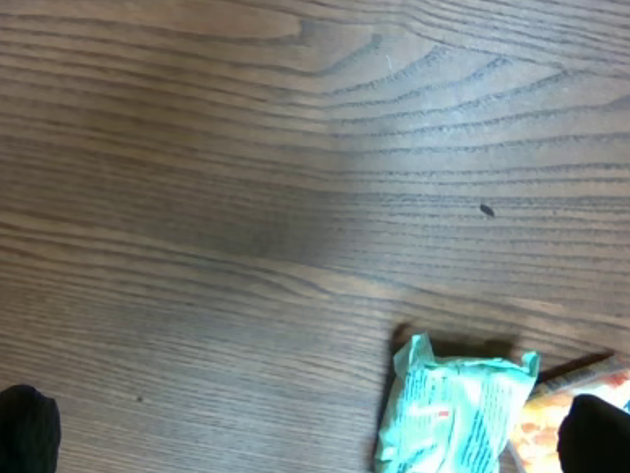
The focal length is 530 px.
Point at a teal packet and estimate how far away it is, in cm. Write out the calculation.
Position in the image: (458, 395)
Endpoints: (383, 424), (504, 447)
Span in the image = √((504 - 383)² + (447 - 424)²) = 123 px
Actual span ≈ 6.4 cm
Depth = focal length × actual span / span in the image = 530 × 6.4 / 123 = 27.6 cm
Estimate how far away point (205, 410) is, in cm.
30.4
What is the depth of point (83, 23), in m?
0.255
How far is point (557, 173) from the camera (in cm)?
26.9
